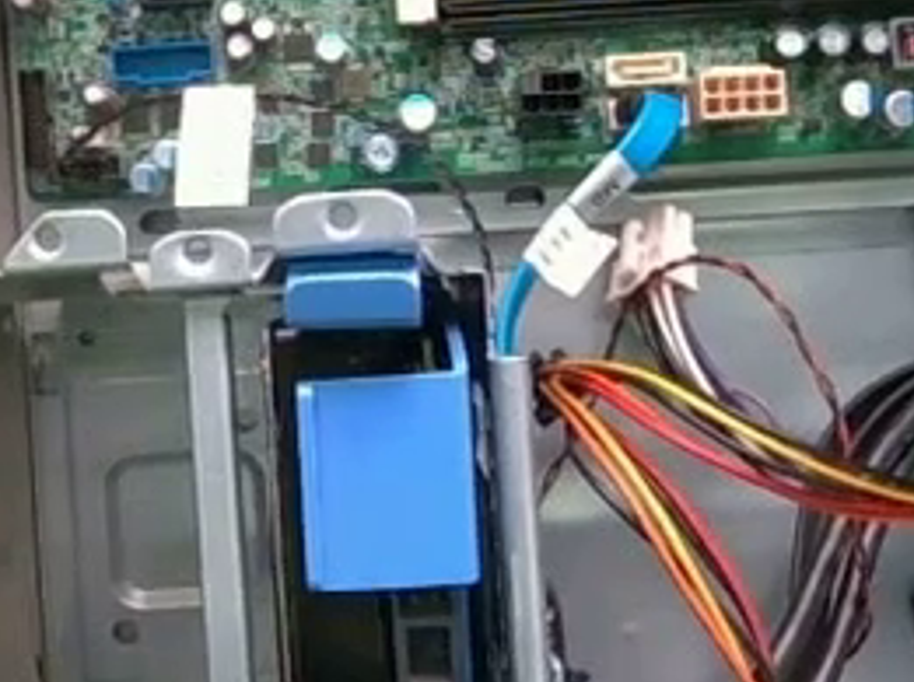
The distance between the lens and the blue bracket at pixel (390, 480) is 6.7 inches.
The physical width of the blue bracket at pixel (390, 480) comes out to 0.8 inches.
